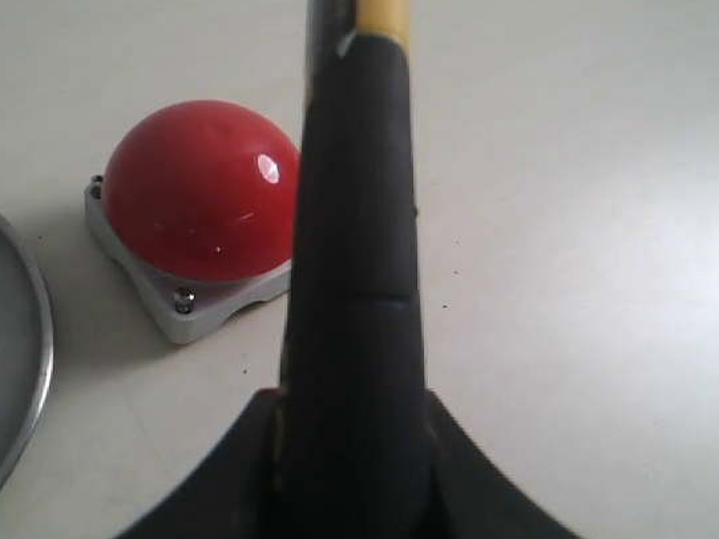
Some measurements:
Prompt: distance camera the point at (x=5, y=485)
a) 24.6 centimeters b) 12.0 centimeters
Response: a

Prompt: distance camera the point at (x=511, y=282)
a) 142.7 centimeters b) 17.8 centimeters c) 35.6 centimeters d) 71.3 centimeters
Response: c

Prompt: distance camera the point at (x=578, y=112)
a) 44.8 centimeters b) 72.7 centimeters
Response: a

